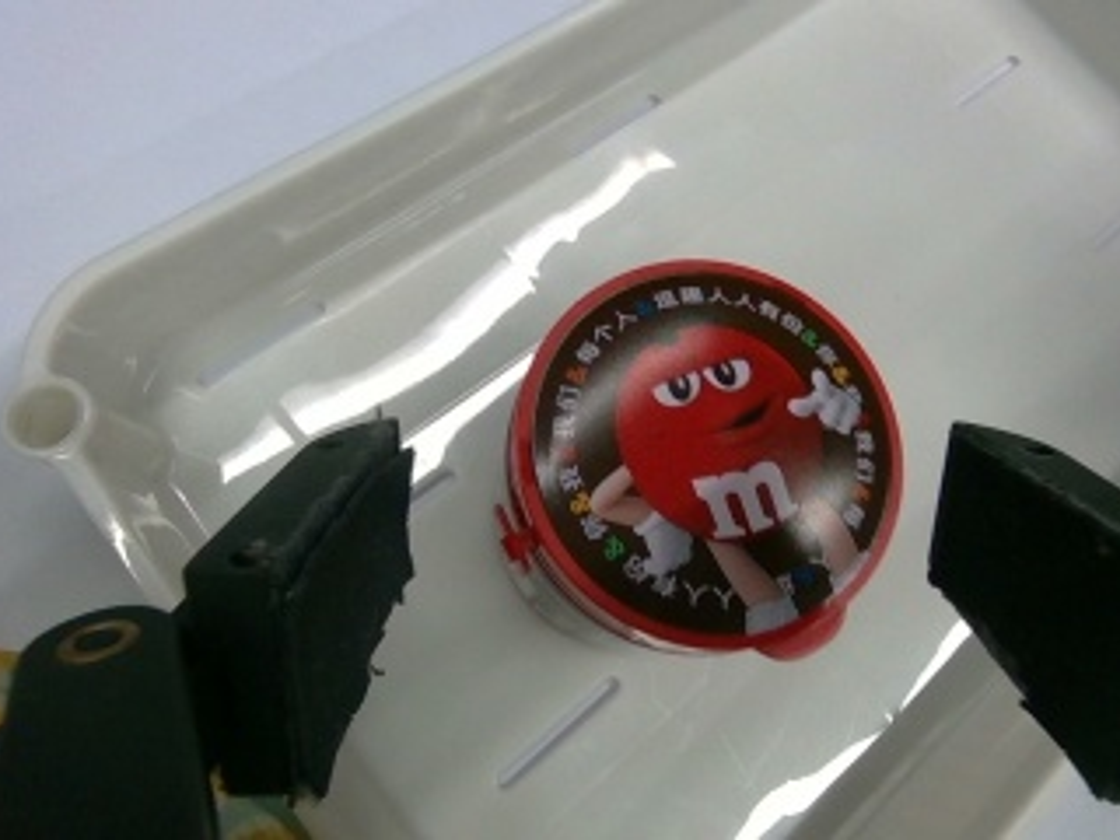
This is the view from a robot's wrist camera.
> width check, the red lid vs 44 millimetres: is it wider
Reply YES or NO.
YES.
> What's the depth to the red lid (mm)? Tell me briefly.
The camera is 120 millimetres from the red lid.
